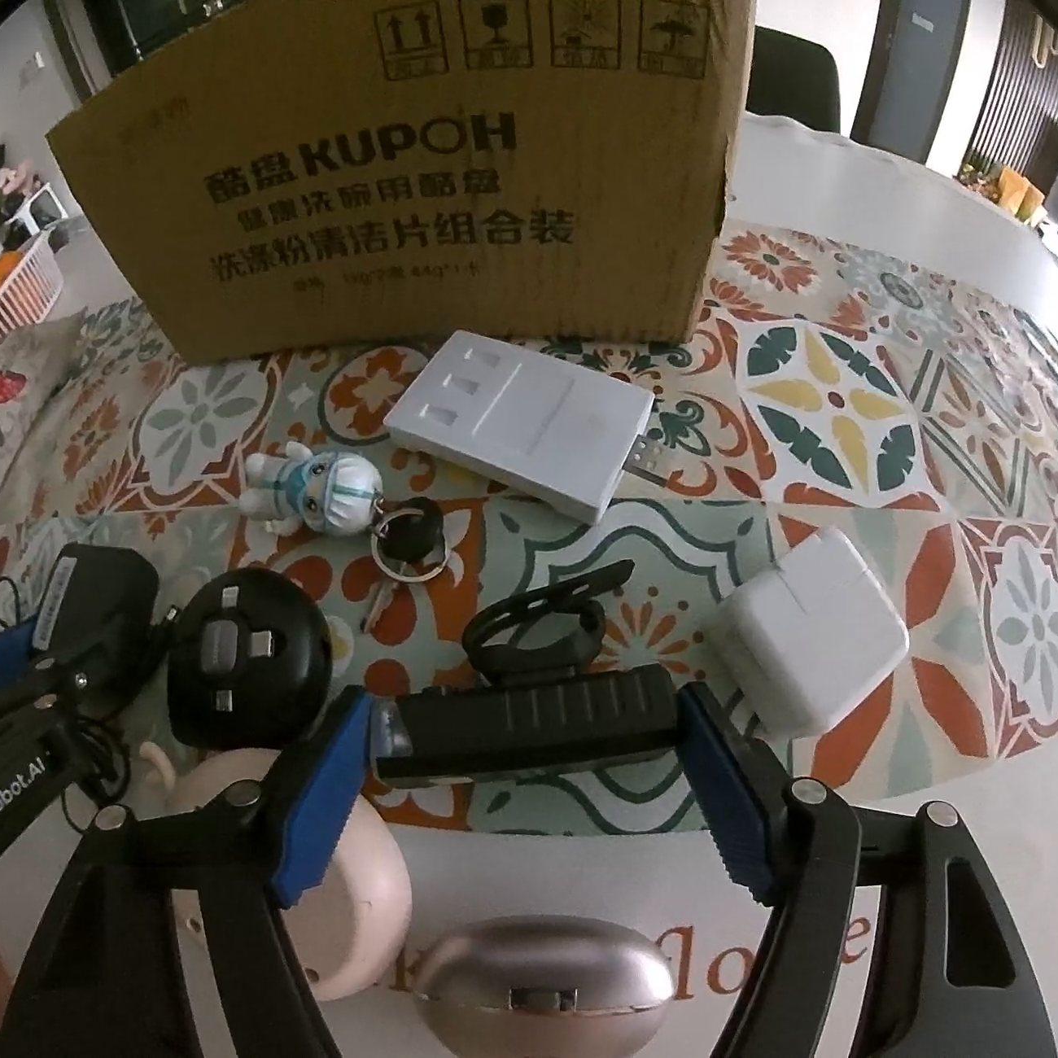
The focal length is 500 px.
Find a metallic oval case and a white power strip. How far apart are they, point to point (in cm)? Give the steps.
Metallic oval case: at (549, 985), depth ≈ 8.0 cm
White power strip: at (549, 427), depth ≈ 14.7 cm
Offset across the image ≈ 13.3 cm
Depth offset = 14.7 - 8.0 = 6.7 cm
Distance = √(offset across the image² + depth offset²) = √(13.3² + 6.7²) = 14.9 cm
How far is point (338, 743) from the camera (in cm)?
9.2
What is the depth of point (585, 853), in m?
0.117
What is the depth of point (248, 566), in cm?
15.6
